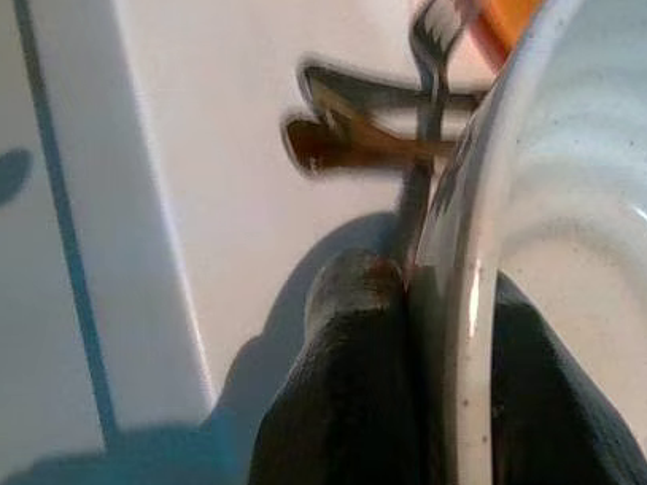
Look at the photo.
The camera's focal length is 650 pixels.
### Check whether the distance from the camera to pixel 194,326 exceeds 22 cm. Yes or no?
no

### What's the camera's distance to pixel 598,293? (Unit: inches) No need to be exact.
6 in

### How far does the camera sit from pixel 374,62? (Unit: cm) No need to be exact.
21 cm

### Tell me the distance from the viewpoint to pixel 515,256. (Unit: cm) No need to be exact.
14 cm

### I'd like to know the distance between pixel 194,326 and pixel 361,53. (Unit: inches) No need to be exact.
5 in

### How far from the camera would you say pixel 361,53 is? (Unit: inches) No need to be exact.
8 in

